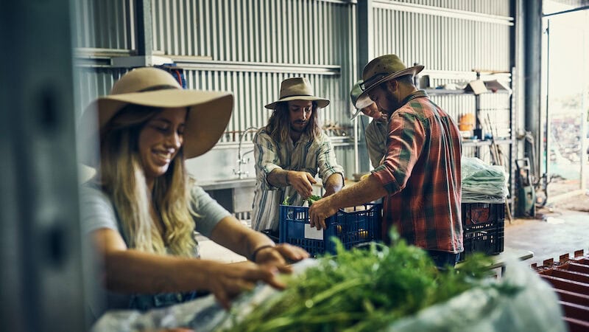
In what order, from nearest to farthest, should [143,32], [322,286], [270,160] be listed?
1. [322,286]
2. [270,160]
3. [143,32]

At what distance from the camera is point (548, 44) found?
34.0 ft

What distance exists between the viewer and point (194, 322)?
56.7 inches

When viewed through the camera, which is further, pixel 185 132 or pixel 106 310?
pixel 185 132

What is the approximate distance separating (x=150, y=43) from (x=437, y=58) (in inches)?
190

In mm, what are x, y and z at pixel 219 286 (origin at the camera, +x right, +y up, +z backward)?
(-185, -297, -1432)

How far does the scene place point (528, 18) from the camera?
10312 mm

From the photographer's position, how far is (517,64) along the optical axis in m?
10.2

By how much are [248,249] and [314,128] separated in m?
2.10

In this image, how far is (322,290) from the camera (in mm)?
1313

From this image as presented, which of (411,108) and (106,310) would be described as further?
(411,108)

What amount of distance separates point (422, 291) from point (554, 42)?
10.8 m

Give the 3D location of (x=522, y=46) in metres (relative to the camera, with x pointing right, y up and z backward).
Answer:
(4.05, 2.11, -10.30)

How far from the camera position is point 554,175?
11.6 meters

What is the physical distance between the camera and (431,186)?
2.97m

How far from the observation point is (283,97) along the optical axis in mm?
4012

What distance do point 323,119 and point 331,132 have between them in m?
0.24

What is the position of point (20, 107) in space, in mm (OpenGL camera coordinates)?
(-358, 76, -756)

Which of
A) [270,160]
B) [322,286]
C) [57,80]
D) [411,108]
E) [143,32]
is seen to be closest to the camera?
[57,80]

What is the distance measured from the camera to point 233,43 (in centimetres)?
674

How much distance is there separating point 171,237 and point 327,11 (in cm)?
621

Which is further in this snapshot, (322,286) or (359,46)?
(359,46)

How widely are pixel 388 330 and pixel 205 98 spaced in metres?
0.97
